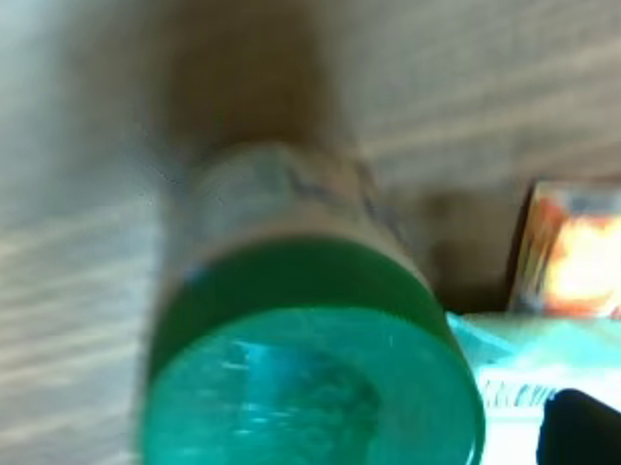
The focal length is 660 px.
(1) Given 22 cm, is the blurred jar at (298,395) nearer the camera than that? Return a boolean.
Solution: true
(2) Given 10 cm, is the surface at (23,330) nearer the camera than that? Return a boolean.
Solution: false
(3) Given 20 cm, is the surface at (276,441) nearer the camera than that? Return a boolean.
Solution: true
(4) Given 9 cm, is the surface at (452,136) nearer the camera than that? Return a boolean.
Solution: false
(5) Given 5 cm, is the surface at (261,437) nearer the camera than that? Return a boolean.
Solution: false
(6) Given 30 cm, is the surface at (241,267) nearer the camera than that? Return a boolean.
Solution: true
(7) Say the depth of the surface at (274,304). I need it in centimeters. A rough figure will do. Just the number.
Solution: 10
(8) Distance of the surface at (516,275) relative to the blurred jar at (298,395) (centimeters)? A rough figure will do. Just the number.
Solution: 12
